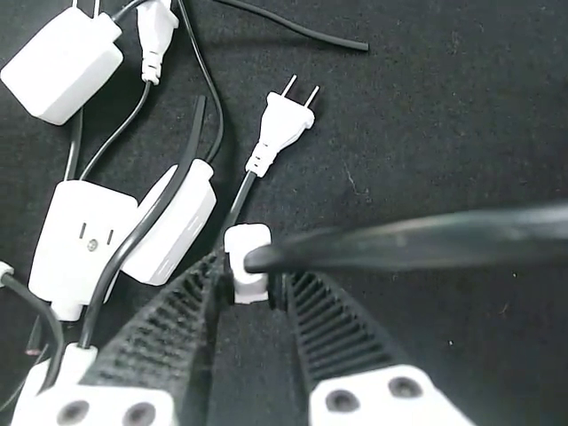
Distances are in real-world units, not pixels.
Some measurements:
Work out how far the point at (429,193) is from the point at (100,91).
Answer:
It's about 170 mm.
i need the depth for the point at (429,193)
Answer:
Roughly 186 mm.
how far past the point at (549,394) is the point at (152,54), depth-wise
Answer:
Close to 39 mm.
Report the depth value at the point at (284,85).
Answer:
Roughly 203 mm.
From the camera, how far is the point at (482,94)?
Answer:
Roughly 197 mm.
What's the camera's distance to the point at (100,91)?
Answer:
Roughly 207 mm from the viewpoint.
Find the depth of the point at (550,113).
Answer:
Roughly 193 mm from the viewpoint.
For the log: distance between the point at (284,85) and the point at (549,394)?
Answer:
It comes to 178 mm.
